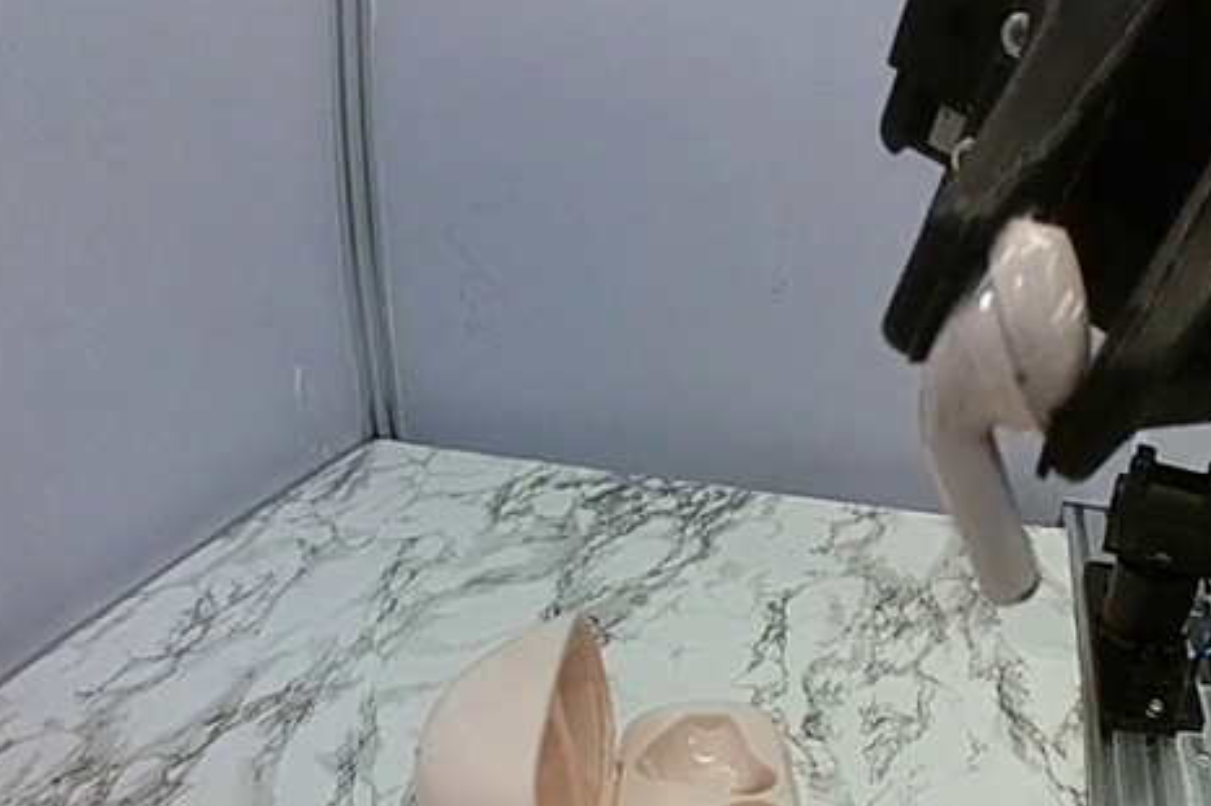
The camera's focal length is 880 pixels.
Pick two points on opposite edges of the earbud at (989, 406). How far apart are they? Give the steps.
True size ≈ 1.1 cm
Edges: (920, 391), (1047, 419)
Apparent size = sqrt((1047 - 920)^2 + (419 - 391)^2) = 130 px
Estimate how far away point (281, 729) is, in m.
0.477
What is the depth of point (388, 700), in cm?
50.9
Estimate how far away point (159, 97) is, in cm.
60.1
